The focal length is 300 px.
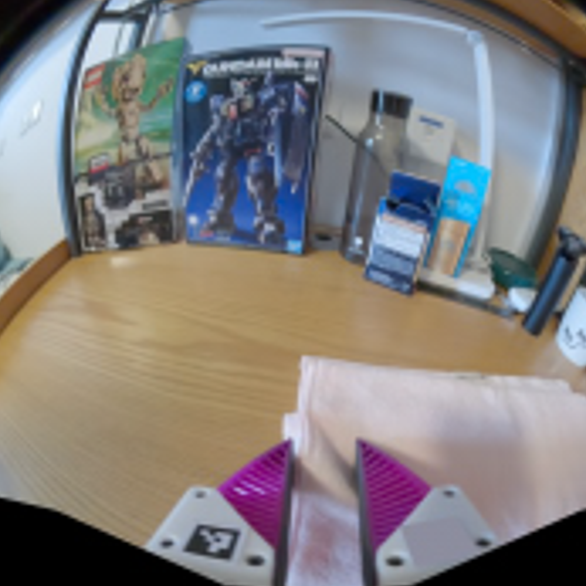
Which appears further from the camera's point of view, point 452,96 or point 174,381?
point 452,96

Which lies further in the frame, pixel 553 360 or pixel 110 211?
pixel 110 211

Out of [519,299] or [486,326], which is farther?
[519,299]

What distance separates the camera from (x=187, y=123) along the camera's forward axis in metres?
0.338

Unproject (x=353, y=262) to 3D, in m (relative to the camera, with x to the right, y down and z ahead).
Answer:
(0.088, -0.046, 0.428)

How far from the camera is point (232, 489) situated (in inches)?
3.74

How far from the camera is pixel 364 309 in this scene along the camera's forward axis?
33.8 cm

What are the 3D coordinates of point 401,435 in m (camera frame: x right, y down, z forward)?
(0.082, 0.108, 0.197)

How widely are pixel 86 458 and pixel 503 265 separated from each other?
60.7 cm

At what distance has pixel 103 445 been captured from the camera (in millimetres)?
175

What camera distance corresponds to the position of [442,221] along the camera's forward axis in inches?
13.78

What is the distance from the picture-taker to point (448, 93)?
382 millimetres

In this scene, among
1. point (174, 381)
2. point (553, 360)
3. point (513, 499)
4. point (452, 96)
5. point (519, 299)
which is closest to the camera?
point (513, 499)

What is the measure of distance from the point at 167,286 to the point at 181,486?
0.839 ft

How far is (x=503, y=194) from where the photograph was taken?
17.99 inches

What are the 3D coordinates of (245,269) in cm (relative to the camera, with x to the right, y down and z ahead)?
(-6.4, -3.3, 39.7)

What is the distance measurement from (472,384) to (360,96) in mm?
481

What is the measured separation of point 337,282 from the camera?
381 millimetres

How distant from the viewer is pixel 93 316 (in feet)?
0.992

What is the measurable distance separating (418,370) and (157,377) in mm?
243

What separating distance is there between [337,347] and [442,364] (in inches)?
4.38

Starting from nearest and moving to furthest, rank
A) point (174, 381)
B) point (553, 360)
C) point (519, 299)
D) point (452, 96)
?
point (174, 381) < point (553, 360) < point (519, 299) < point (452, 96)

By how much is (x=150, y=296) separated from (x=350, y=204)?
29.1 centimetres
